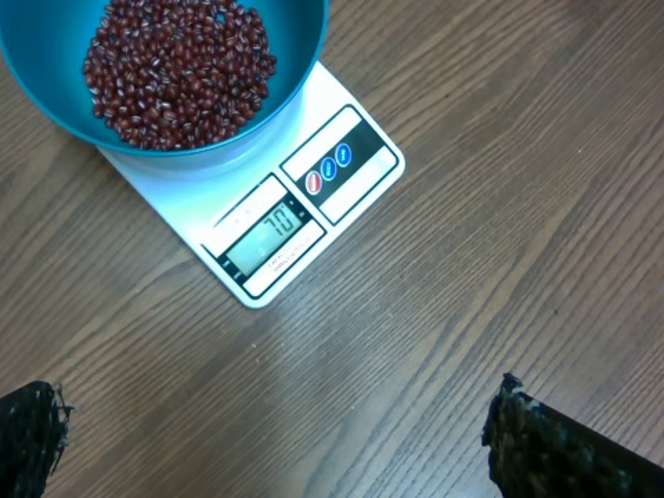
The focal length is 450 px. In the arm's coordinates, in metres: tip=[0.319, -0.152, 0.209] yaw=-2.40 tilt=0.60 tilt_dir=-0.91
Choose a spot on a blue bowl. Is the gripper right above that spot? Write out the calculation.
Blue bowl: pixel (46, 28)
Where the gripper would land: (259, 343)
Offset right in the image: about -0.124 m
Offset up in the image: about 0.177 m
Image right, in the arm's axes = (cos(yaw), sin(yaw)) = (cos(-2.40), sin(-2.40)) = (-0.737, -0.675)
Image up, in the arm's axes = (-sin(yaw), cos(yaw)) = (0.675, -0.737)
Move = offset right * image right + offset up * image up = -0.124 * (-0.737, -0.675) + 0.177 * (0.675, -0.737) = (0.211, -0.047) m
New position = tip + move = (0.319, -0.152) + (0.211, -0.047) = (0.530, -0.199) m
Length of the move = sqrt(0.211^2 + (-0.047)^2) = 0.216 m
Lined up (within 0.02 m)? 0.216 >= 0.02, so no
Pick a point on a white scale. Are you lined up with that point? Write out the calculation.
White scale: pixel (257, 199)
Where the gripper would land: (259, 343)
Offset right in the image: about -0.003 m
Offset up in the image: about 0.095 m
Image right, in the arm's axes = (cos(yaw), sin(yaw)) = (cos(-2.40), sin(-2.40)) = (-0.737, -0.675)
Image up, in the arm's axes = (-sin(yaw), cos(yaw)) = (0.675, -0.737)
Move = offset right * image right + offset up * image up = -0.003 * (-0.737, -0.675) + 0.095 * (0.675, -0.737) = (0.066, -0.068) m
New position = tip + move = (0.319, -0.152) + (0.066, -0.068) = (0.385, -0.220) m
Length of the move = sqrt(0.066^2 + (-0.068)^2) = 0.095 m
Lined up (within 0.02 m)? 0.095 >= 0.02, so no
